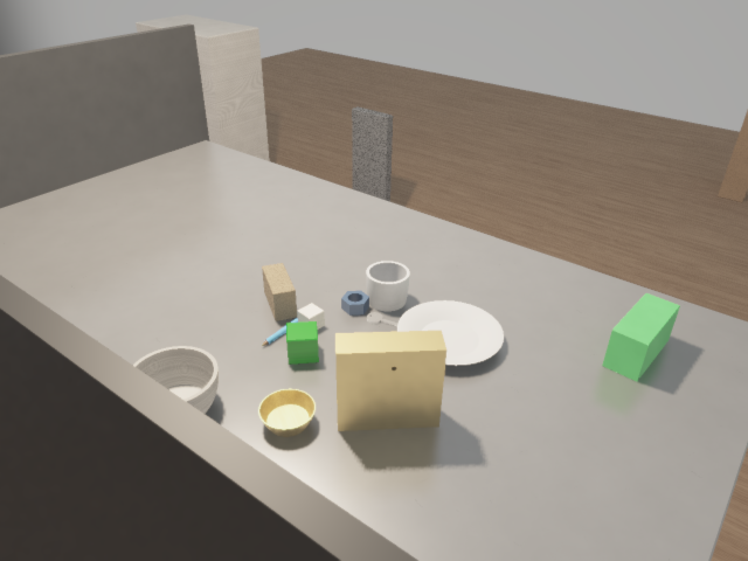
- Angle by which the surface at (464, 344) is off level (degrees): 0 deg
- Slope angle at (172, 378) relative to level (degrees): 63 deg
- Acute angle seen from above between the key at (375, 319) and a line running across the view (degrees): 19 deg
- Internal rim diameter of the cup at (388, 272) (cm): 6.0 cm
